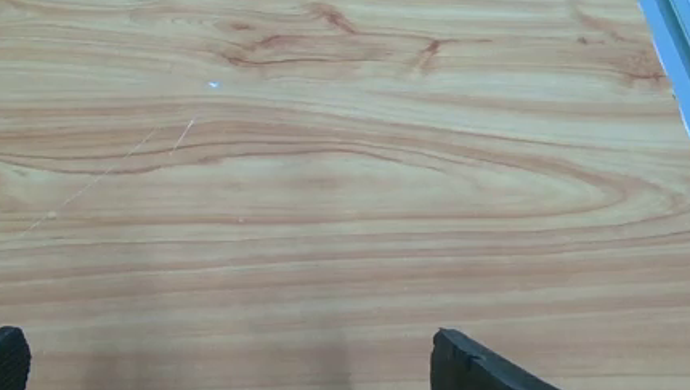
### i need the depth for the table at 223,199
Answer in inches. No need to be exact. Tell me briefly.
8 inches.

### What is the true 3D distance from pixel 413,74 to pixel 117,186? Answer in inches. No need to be exact. Tell me briefly.
5 inches or so.

### What is the distance between the camera and pixel 637,26? Answer in inches. No need to be exact. Tell me briefly.
12 inches or so.

